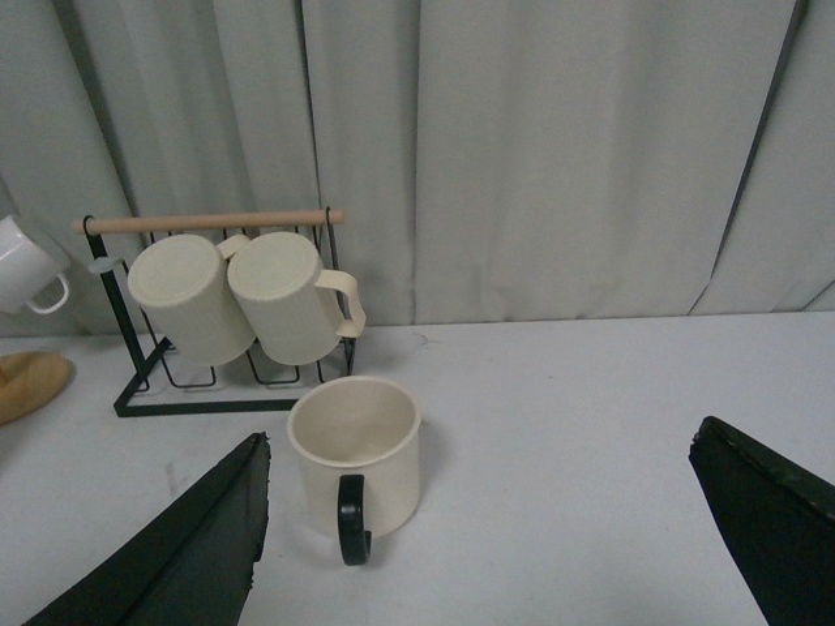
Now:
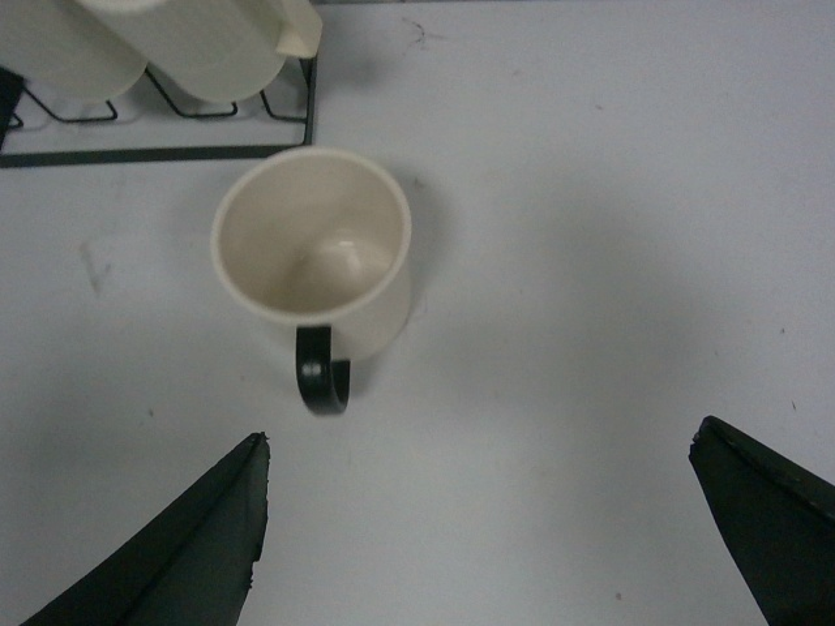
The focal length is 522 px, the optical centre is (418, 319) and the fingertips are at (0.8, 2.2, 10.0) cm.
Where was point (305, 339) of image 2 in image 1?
[346, 485]
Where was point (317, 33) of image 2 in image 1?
[362, 326]
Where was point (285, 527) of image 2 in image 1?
out of view
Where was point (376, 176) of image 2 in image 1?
[400, 391]
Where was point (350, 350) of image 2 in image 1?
[374, 518]
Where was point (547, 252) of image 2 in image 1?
[523, 463]
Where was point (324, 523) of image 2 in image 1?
out of view
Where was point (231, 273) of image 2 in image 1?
[298, 440]
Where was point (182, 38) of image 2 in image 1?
[286, 317]
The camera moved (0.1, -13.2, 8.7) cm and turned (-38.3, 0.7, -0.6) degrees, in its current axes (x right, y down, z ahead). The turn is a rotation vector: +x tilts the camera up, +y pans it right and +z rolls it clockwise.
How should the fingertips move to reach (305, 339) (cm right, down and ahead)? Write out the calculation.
Match in image 1: (346, 485)
Lens distortion: small
With the camera's turn undone = (346, 485) rotated by (38.3, -0.7, 0.6) degrees = (338, 121)
Parallax in y = 121 - 339 = -218 px
Pixels from centre = 121 - 319 = -198 px
Depth = (focal length × move down - pixels from centre × move ahead) / parallax = (522 × (-13.2) - (-198) × 8.7) / (-218) = (-6890.4 - (-1722.6)) / (-218) = -5167.8 / (-218) = 23.7 cm
Right of the camera = (x - centre x) × depth / focal length = (305 - 418) × 23.7 / 522 = -5.1 cm
Down from the camera = (y - centre y) × depth / focal length = (339 - 319) × 23.7 / 522 = 0.9 cm
Offset = (right, down, depth) - fingertips = (-5.1, 0.9, 23.7) - (0.8, 2.2, 10.0) = (-5.9, -1.3, 13.7) cm
If I closed now, would that point be between the fingertips? no
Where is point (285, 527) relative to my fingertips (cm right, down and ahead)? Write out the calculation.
Match in image 1: out of view, so can't triangulate
Estimated depth ≈ 27.8 cm
Right of the camera ≈ -7.2 cm
Down from the camera ≈ 11.2 cm
Offset = (right, down, depth) - fingertips = (-7.2, 11.2, 27.8) - (0.8, 2.2, 10.0) = (-8.0, 9.0, 17.8) cm
If I closed now, would that point be between the fingertips? no
